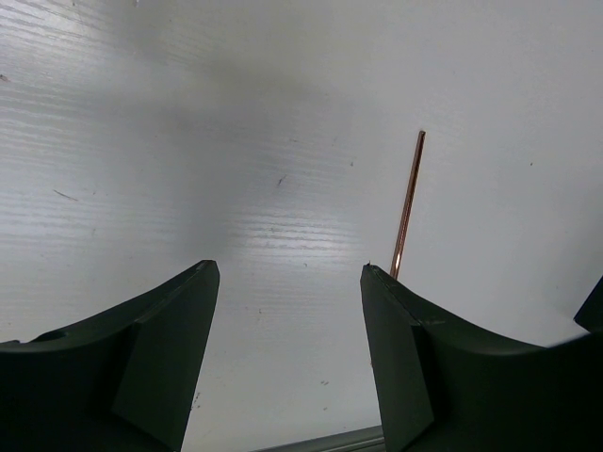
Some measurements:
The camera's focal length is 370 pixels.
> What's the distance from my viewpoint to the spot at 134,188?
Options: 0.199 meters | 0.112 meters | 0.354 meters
0.199 meters
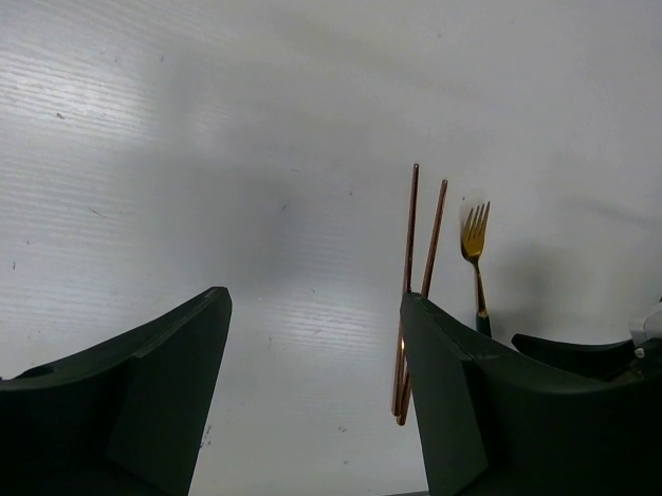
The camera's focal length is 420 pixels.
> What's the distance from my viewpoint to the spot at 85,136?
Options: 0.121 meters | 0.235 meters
0.235 meters
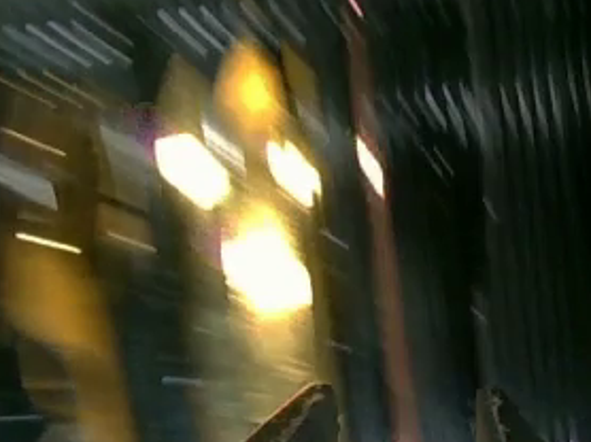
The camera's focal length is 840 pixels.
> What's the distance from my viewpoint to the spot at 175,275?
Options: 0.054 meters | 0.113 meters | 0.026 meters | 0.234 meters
0.234 meters
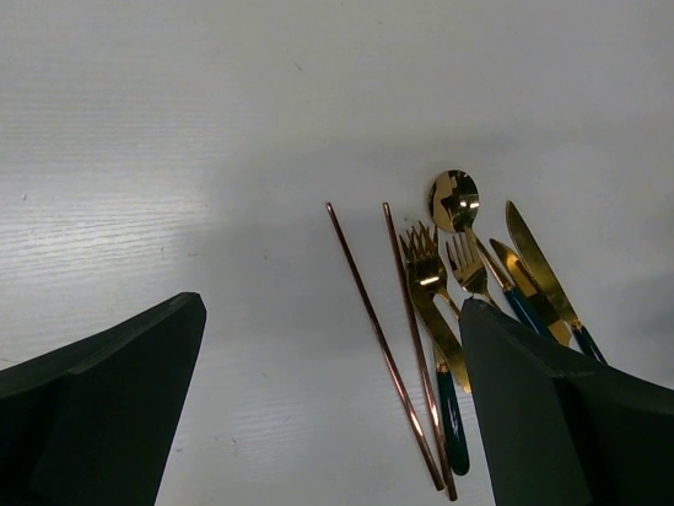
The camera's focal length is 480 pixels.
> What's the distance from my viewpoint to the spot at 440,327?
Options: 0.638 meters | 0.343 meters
0.343 meters
